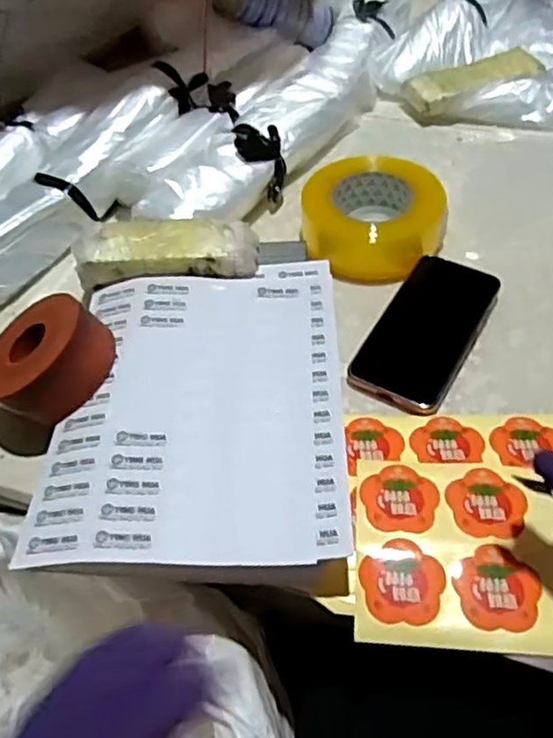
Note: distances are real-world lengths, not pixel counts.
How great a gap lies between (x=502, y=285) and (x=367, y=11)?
0.519 meters

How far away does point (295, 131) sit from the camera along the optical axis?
2.377ft

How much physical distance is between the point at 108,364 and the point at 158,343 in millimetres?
43

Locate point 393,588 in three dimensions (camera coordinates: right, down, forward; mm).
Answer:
(76, 142, 455)

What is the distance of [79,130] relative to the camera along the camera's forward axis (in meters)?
0.720

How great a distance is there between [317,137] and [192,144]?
14.6 centimetres

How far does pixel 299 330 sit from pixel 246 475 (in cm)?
13.7

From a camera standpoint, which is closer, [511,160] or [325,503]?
[325,503]

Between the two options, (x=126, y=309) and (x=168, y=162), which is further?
(x=168, y=162)

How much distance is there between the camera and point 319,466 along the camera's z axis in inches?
18.77

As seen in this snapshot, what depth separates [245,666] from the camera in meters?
0.475

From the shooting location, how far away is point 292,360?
0.538m

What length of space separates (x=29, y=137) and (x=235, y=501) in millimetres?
504

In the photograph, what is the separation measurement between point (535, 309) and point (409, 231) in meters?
0.133

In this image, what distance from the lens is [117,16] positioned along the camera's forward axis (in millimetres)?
814

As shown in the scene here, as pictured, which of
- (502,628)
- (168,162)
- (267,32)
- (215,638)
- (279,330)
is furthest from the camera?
(267,32)

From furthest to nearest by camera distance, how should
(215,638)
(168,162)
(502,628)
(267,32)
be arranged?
(267,32), (168,162), (215,638), (502,628)

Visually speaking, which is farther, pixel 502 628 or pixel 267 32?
pixel 267 32

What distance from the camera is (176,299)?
57.6cm

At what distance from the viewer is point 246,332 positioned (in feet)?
1.824

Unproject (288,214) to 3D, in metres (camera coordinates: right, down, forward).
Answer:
(0.013, -0.166, 0.719)

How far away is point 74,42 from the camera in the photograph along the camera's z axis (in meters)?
0.833

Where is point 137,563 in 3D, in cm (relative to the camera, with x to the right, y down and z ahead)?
(-8.8, 12.3, 44.0)
